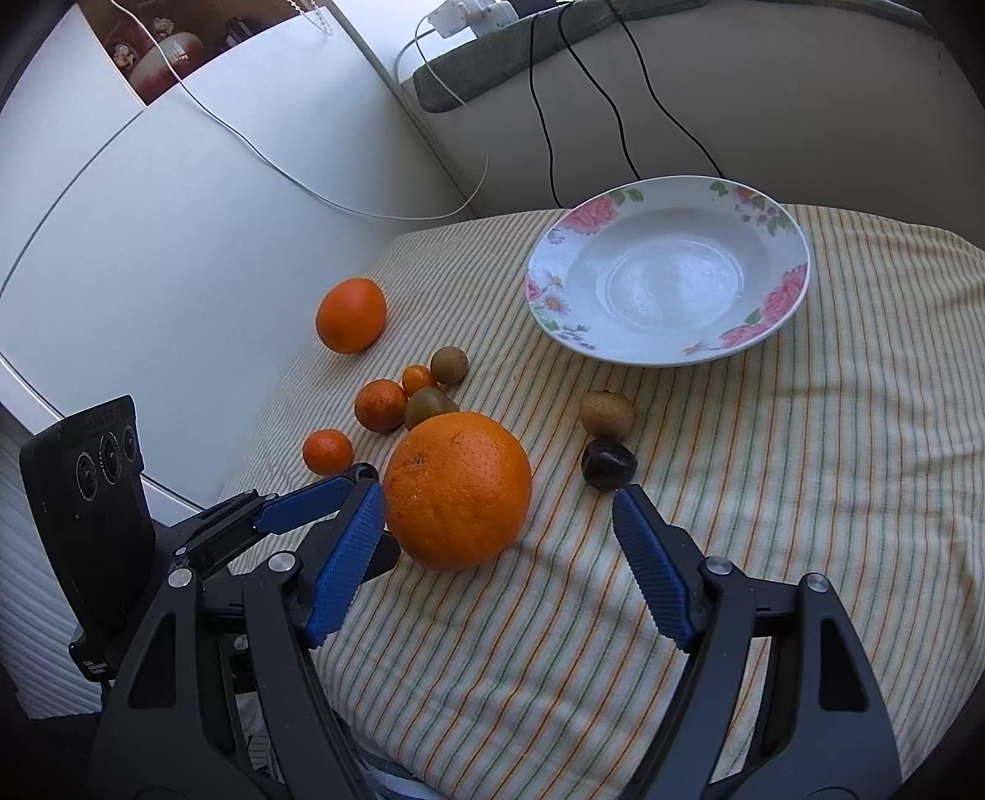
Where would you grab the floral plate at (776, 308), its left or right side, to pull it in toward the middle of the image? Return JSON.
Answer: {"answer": "left"}
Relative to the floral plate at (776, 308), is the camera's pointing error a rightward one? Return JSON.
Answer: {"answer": "no"}
